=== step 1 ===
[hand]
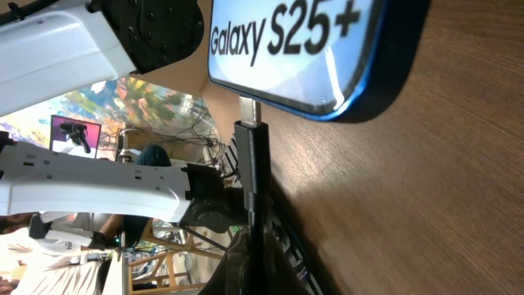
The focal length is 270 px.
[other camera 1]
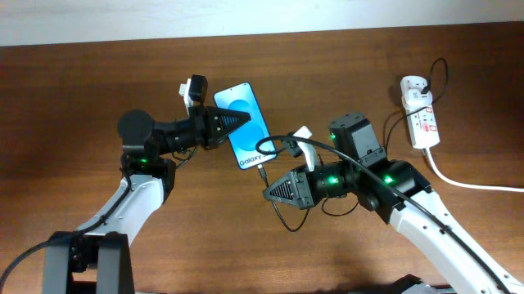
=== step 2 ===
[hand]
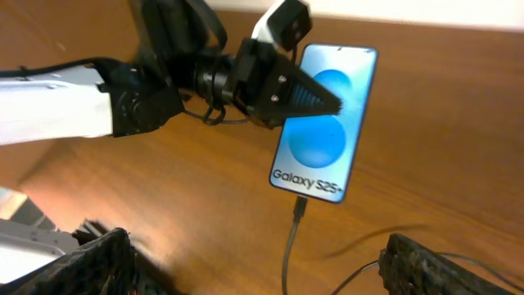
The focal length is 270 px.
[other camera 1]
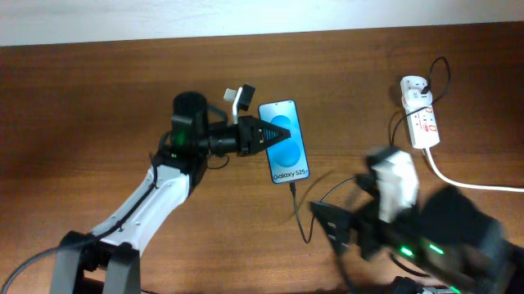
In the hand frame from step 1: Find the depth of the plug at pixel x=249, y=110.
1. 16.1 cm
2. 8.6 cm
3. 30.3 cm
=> 2. 8.6 cm
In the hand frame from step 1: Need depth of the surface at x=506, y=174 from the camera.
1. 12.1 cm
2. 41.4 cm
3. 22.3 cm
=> 3. 22.3 cm
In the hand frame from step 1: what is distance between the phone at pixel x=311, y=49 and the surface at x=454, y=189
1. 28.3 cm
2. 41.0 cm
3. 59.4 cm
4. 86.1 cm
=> 1. 28.3 cm
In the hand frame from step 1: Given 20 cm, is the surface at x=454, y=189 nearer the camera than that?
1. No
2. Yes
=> 1. No
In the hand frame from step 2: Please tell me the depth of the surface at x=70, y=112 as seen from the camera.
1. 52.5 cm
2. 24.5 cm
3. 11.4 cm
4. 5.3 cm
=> 2. 24.5 cm
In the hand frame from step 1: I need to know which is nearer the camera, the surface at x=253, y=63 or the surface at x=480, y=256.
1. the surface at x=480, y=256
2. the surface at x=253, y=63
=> 2. the surface at x=253, y=63
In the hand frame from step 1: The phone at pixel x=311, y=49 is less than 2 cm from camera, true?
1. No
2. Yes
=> 1. No
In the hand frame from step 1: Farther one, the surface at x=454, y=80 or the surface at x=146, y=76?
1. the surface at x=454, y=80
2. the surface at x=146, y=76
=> 2. the surface at x=146, y=76
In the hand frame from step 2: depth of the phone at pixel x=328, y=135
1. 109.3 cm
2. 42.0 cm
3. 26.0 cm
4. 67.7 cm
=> 3. 26.0 cm
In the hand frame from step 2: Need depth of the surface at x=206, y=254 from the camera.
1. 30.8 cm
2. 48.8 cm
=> 2. 48.8 cm
